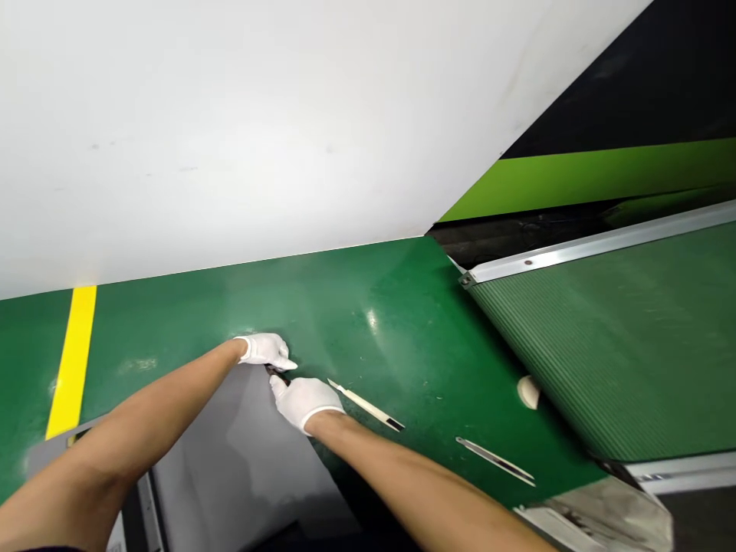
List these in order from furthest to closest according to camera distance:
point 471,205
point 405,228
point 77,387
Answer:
point 471,205 > point 405,228 > point 77,387

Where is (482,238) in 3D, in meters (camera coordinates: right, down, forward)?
(0.795, -0.362, 2.033)

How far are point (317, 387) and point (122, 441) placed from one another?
26.0 cm

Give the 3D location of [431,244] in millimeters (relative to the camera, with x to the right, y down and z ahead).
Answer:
(177, -126, 795)

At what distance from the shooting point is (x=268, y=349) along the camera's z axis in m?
0.413

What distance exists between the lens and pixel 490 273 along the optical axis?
610 mm

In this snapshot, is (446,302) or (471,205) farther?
(471,205)

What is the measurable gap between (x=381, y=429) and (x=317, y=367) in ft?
0.591

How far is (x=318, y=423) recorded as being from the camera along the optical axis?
328 mm

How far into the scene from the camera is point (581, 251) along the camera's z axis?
63.2 cm

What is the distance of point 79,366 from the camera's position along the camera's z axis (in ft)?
1.236

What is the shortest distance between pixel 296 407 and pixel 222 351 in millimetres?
159

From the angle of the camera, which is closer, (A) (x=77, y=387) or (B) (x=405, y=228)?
(A) (x=77, y=387)

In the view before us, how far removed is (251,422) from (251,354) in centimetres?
15.0

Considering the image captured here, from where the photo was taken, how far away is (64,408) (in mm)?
338

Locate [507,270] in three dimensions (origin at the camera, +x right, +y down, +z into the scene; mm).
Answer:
(285, -14, 610)

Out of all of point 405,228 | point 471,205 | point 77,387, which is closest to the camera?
point 77,387

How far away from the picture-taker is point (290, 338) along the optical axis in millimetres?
531

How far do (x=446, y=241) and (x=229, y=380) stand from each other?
1.701m

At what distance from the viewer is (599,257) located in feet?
2.083

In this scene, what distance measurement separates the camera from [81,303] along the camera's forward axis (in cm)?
43.1

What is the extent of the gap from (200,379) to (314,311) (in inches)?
12.77
